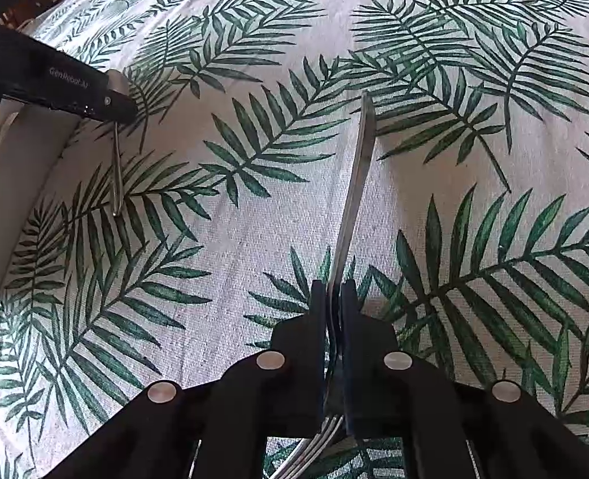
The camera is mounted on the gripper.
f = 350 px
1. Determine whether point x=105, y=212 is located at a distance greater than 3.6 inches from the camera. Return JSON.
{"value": true}
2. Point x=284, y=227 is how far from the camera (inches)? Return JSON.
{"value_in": 6.0}
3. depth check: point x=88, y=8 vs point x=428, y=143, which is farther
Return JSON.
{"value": "point x=88, y=8"}
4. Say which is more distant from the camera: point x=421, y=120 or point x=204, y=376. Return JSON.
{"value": "point x=421, y=120"}
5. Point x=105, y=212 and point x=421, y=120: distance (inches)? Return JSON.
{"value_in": 7.3}
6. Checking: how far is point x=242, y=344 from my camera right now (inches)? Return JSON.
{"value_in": 5.3}
